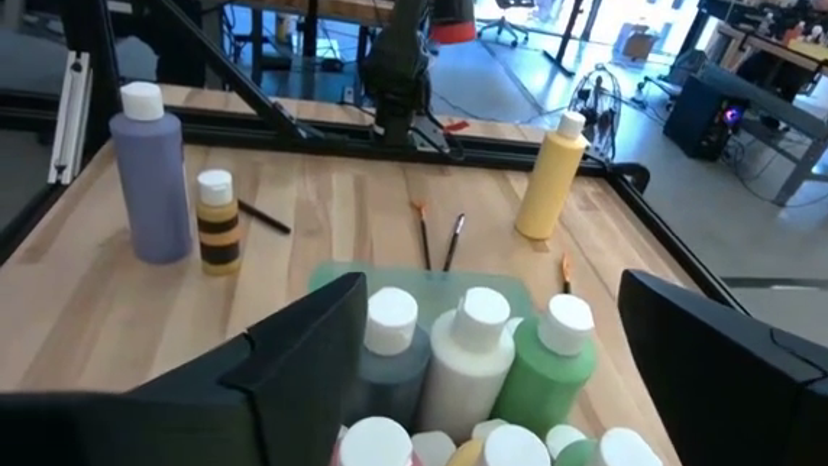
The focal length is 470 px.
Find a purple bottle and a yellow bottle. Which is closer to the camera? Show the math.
Purple bottle: pixel (142, 126), depth ≈ 37.0 cm
Yellow bottle: pixel (565, 145), depth ≈ 53.7 cm
Compare the depths: 37.0 < 53.7
Answer: purple bottle
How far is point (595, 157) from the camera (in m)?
0.811
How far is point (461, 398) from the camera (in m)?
0.254
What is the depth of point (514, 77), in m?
3.927
